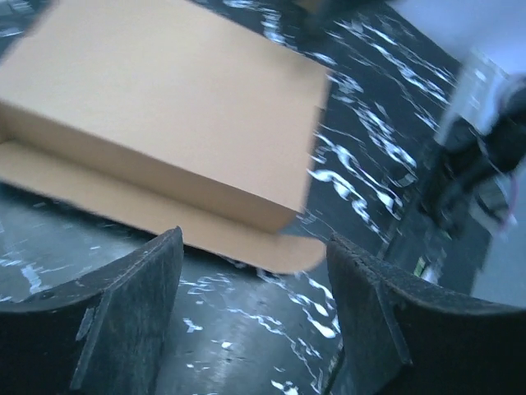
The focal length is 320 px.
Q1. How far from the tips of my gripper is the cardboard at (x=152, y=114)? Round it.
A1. approximately 0.17 meters

